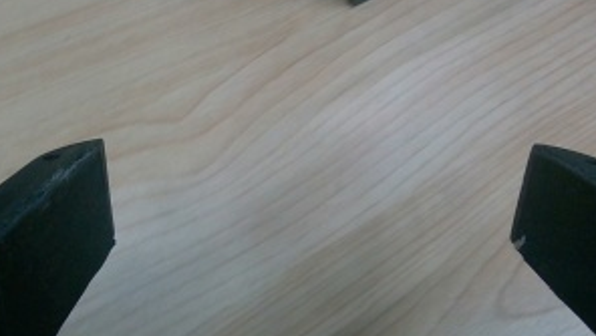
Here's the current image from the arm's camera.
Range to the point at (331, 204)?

I'd estimate 15.1 centimeters.

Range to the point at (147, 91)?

I'd estimate 17.3 centimeters.

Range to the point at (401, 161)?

I'd estimate 15.9 centimeters.

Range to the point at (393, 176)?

I'd estimate 15.6 centimeters.

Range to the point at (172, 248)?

I'd estimate 14.3 centimeters.

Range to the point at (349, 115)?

I'd estimate 16.8 centimeters.

